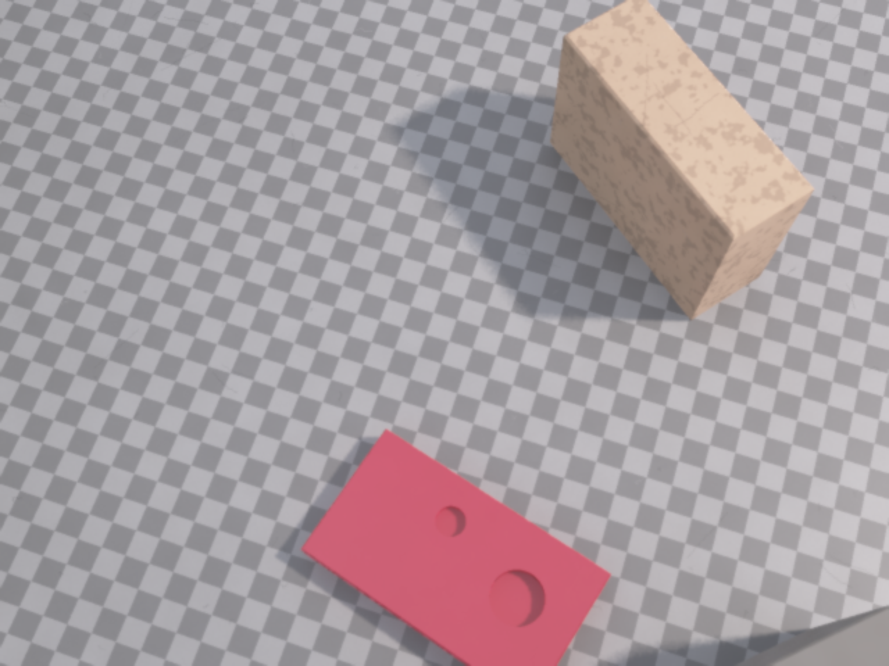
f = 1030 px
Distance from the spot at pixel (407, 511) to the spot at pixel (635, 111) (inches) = 5.3
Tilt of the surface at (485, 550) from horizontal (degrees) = 0
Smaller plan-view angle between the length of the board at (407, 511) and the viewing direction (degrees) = 52
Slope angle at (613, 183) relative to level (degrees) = 90
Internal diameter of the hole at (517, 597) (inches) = 0.6
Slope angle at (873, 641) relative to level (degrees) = 0
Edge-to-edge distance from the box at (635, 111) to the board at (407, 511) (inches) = 3.4
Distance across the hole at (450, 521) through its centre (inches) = 0.4
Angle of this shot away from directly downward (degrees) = 21
